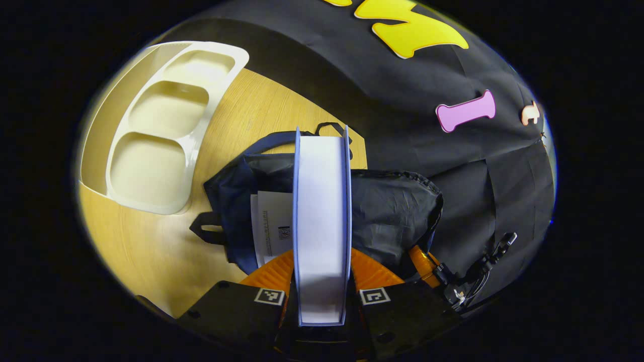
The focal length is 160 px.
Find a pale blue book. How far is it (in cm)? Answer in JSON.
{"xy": [322, 216], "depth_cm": 11.2}
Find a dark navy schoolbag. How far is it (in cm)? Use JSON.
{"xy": [397, 211], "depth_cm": 25.8}
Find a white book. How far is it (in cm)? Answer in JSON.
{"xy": [269, 226], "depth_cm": 25.3}
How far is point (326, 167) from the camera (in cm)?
12.1
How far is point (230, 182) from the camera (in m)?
0.232
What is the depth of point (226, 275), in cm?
19.9
